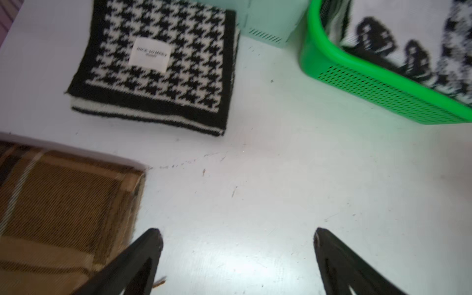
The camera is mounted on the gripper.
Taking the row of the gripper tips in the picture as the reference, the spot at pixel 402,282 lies below it.
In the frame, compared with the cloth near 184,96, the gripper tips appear lower.
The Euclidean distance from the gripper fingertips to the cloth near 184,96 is 19.0 centimetres.
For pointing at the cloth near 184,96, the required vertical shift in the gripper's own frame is up.
